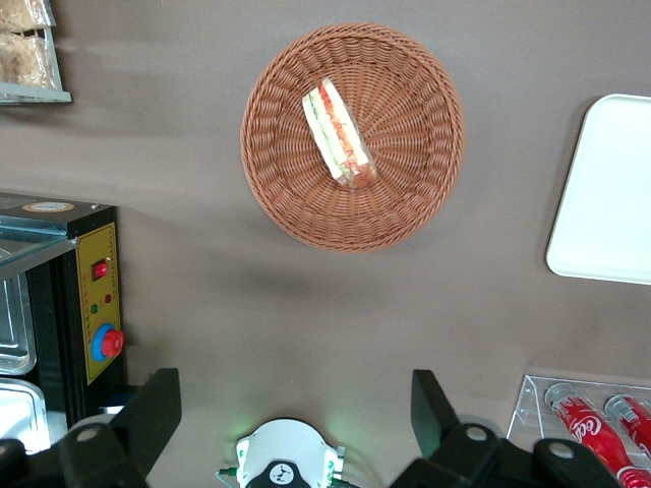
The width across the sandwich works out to 53 millimetres.
